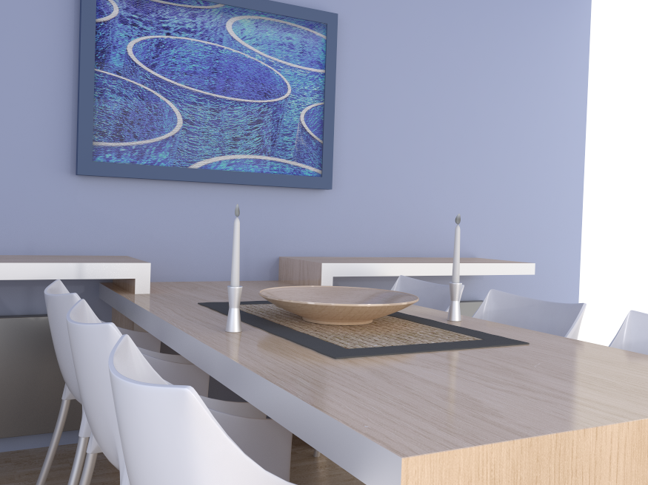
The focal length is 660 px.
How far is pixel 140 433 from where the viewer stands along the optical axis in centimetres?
99

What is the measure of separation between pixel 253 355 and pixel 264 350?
2.6 inches

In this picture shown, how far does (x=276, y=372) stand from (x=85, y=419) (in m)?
0.90

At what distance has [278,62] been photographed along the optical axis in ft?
10.6

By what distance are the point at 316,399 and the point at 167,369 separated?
2.93ft

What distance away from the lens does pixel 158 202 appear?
303 cm

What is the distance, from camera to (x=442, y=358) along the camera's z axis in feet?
4.99

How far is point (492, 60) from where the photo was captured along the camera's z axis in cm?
395

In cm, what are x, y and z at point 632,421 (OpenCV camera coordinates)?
(50, 29, 108)

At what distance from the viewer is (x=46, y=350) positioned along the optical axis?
2755 millimetres

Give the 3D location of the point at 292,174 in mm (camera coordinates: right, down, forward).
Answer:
(-156, -343, 3279)

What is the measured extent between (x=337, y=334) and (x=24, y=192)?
1697 millimetres

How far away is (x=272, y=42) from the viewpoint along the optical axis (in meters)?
3.20

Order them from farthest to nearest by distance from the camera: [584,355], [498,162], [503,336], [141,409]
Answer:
1. [498,162]
2. [503,336]
3. [584,355]
4. [141,409]

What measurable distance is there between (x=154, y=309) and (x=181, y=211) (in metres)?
1.02

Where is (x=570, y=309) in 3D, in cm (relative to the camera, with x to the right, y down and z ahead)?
(82, 22, 221)

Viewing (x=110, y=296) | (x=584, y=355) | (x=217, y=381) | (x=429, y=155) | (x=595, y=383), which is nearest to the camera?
(x=595, y=383)

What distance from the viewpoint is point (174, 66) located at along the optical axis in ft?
9.75

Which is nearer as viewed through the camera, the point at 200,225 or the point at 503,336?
the point at 503,336

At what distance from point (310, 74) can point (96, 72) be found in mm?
1046

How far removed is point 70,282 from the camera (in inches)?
113

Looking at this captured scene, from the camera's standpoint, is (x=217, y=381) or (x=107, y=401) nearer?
(x=107, y=401)
